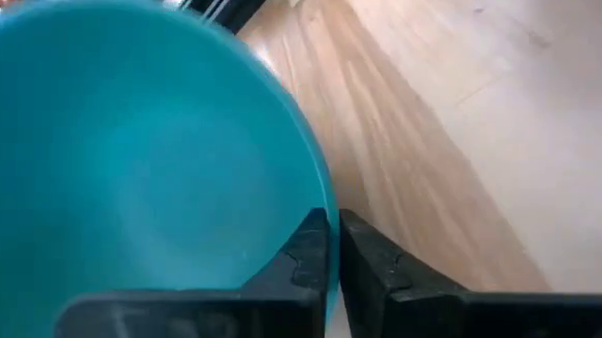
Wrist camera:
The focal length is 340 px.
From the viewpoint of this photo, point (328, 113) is 6.2 in away.
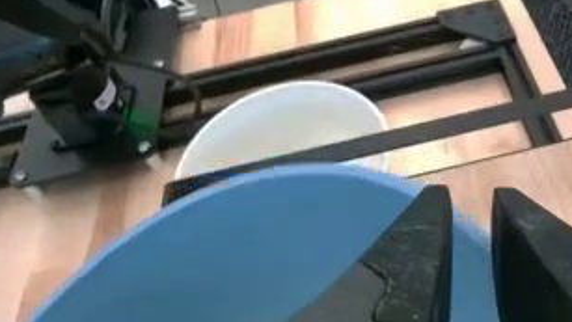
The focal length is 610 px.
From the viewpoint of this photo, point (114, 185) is 22.4 in away.
